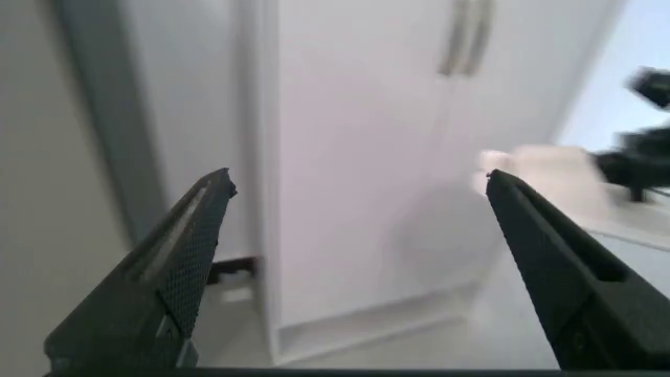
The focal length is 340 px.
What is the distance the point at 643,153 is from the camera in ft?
1.162

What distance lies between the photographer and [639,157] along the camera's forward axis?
354 millimetres

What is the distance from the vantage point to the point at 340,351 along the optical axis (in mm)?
734

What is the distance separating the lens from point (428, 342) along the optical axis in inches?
29.96

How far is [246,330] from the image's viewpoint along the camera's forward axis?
758mm

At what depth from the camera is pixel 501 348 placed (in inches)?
30.26

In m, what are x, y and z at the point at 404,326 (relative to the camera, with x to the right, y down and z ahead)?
(0.162, 0.304, 0.783)

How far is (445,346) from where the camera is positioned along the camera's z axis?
76.0 cm

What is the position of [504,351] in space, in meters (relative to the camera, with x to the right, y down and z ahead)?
(0.383, 0.355, 0.763)

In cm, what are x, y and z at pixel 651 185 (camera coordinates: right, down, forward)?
(33.8, -0.9, 35.9)

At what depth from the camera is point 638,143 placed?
14.07 inches

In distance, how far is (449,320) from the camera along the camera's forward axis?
811mm
